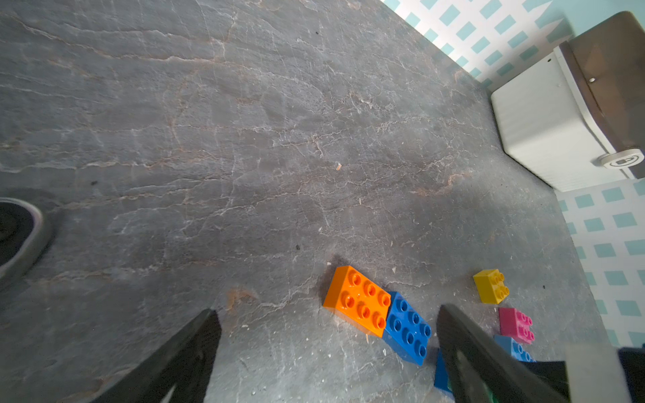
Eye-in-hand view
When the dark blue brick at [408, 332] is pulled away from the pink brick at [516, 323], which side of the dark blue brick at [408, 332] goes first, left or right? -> left
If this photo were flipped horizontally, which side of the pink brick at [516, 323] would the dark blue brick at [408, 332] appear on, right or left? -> right
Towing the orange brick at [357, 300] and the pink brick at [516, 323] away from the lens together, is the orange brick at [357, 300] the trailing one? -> yes
